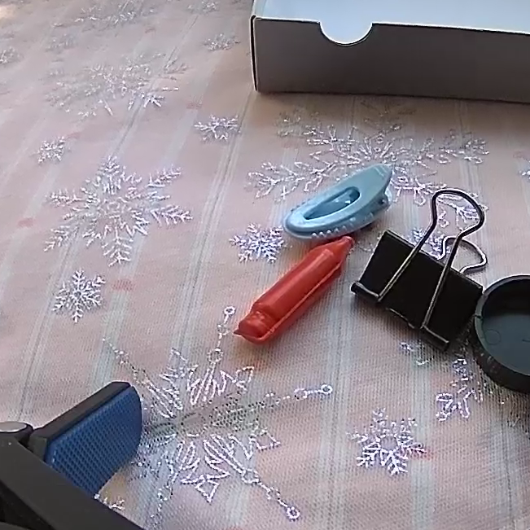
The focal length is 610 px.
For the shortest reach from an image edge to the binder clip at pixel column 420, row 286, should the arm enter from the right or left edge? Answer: right
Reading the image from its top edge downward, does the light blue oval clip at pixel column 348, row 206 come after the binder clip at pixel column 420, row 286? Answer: no
